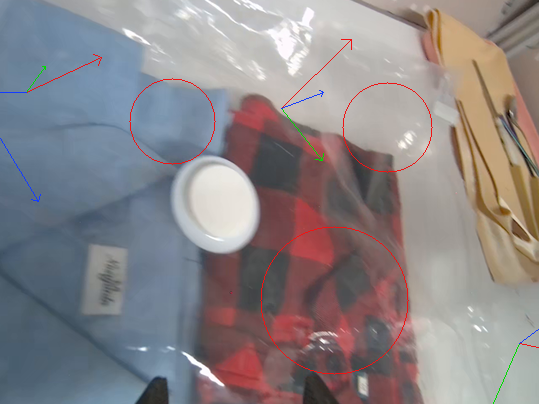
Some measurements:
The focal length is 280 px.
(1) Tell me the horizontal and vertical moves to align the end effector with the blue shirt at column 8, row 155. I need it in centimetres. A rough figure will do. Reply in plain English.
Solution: 11 cm to the left and 5 cm up, roughly.
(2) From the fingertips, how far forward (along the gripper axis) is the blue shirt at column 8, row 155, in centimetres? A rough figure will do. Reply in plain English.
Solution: Something like 8 cm.
